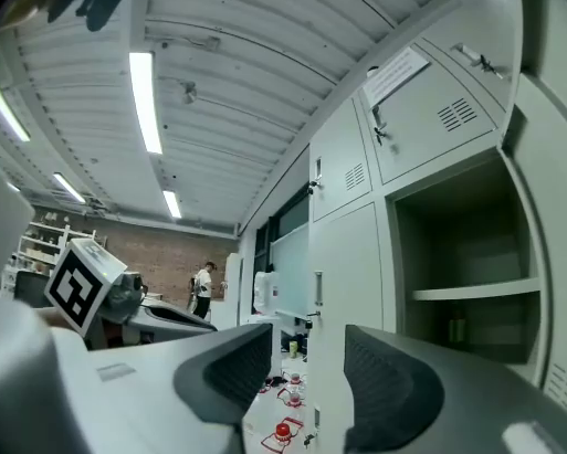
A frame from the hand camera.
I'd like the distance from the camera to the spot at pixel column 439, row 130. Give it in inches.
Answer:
It's 8.6 inches away.
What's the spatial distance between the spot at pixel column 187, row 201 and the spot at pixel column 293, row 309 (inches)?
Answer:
About 128.2 inches, straight-line.
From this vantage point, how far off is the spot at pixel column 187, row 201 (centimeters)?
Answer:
361.2 centimeters or so.
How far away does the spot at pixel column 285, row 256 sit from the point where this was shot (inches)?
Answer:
103.9 inches.
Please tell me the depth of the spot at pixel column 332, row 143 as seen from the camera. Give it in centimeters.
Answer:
56.9 centimeters from the camera.
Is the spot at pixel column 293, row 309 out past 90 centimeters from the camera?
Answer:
yes
